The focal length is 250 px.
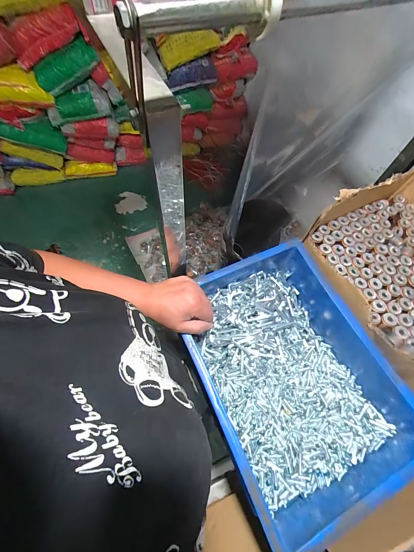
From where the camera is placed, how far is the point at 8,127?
4.555 feet

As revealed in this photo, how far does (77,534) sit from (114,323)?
157 millimetres

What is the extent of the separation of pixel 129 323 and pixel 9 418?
0.13 m

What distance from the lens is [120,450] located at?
19.2 cm

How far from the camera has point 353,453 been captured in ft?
1.37

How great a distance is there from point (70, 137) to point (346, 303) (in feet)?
6.14

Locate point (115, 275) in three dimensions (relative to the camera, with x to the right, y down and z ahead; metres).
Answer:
(-0.160, -0.001, 0.433)

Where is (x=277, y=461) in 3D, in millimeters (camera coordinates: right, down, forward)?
(118, 308, 412)

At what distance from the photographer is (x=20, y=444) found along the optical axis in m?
0.15

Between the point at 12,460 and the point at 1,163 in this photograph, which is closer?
the point at 12,460

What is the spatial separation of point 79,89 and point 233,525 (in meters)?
1.91

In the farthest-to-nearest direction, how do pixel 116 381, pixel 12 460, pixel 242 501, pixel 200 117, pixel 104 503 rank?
pixel 200 117 → pixel 242 501 → pixel 116 381 → pixel 104 503 → pixel 12 460

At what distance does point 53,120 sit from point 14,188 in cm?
58.9

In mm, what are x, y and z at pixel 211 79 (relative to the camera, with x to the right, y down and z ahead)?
(26, -1256, 1584)

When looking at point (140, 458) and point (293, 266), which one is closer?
point (140, 458)

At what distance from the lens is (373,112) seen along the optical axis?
37.94 inches

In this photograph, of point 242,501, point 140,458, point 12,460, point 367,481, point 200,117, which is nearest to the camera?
point 12,460

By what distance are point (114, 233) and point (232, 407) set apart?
1482 millimetres

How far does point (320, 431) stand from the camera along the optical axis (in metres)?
0.44

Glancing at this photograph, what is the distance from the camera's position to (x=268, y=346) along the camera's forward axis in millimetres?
506

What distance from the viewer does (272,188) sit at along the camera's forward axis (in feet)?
1.77

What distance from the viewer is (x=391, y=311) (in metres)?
0.43
